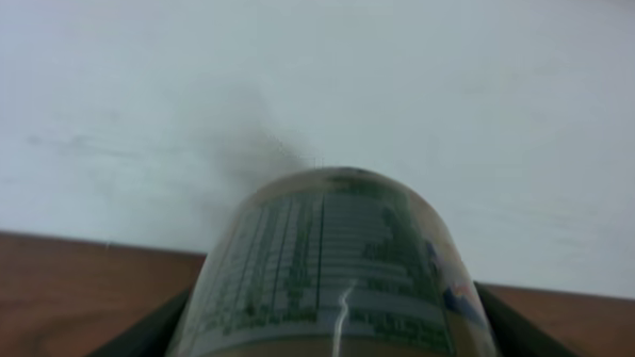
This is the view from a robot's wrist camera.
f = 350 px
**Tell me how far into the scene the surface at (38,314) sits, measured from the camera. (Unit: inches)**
About 13.2 inches from the camera.

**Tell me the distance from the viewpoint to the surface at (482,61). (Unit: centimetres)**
It's roughly 23.6 centimetres from the lens.

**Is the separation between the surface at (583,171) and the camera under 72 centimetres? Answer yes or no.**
Yes.

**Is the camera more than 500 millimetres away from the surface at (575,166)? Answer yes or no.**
No.

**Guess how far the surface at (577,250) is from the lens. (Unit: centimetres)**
It's 42.0 centimetres away.

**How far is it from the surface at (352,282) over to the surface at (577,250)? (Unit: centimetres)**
Approximately 48.6 centimetres.

